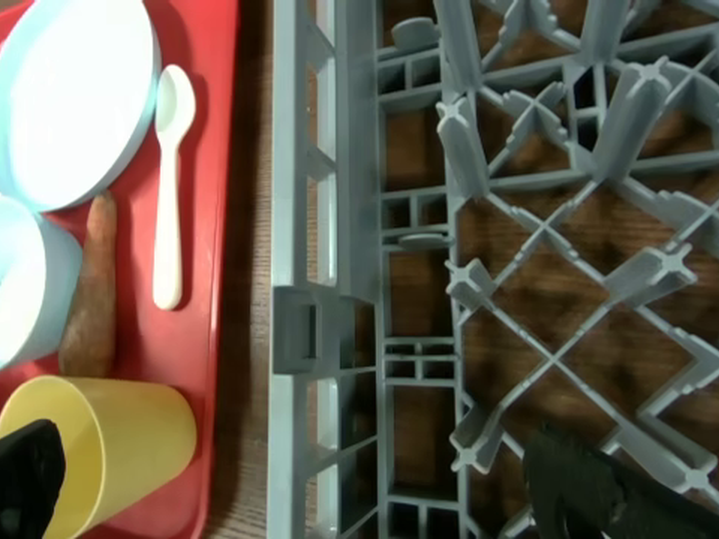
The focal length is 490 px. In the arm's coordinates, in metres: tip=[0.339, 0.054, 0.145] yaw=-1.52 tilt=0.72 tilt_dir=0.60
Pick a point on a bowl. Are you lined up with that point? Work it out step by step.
Bowl: pixel (9, 264)
Spot straight below the gripper: (426, 390)
Offset right in the image ≈ -0.304 m
Offset up in the image ≈ 0.080 m
Image right, in the arm's axes = (cos(yaw), sin(yaw)) = (cos(-1.52), sin(-1.52)) = (0.051, -0.999)
Image up, in the arm's axes = (-sin(yaw), cos(yaw)) = (0.999, 0.051)
Move = offset right · image right + offset up · image up = -0.304 · (0.051, -0.999) + 0.080 · (0.999, 0.051) = (0.064, 0.308) m
Goal = tip + move = (0.339, 0.054) + (0.064, 0.308) = (0.403, 0.362) m
Length of the move = √(0.064² + 0.308²) = 0.315 m
Lined up (within 0.02 m)? 0.315 ≥ 0.02, so no
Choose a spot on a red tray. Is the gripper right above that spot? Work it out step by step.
Red tray: pixel (167, 339)
Spot straight below the gripper: (426, 390)
Offset right in the image ≈ -0.160 m
Offset up in the image ≈ 0.024 m
Image right, in the arm's axes = (cos(yaw), sin(yaw)) = (cos(-1.52), sin(-1.52)) = (0.051, -0.999)
Image up, in the arm's axes = (-sin(yaw), cos(yaw)) = (0.999, 0.051)
Move = offset right · image right + offset up · image up = -0.160 · (0.051, -0.999) + 0.024 · (0.999, 0.051) = (0.016, 0.161) m
Goal = tip + move = (0.339, 0.054) + (0.016, 0.161) = (0.355, 0.215) m
Length of the move = √(0.016² + 0.161²) = 0.162 m
Lined up (within 0.02 m)? 0.162 ≥ 0.02, so no
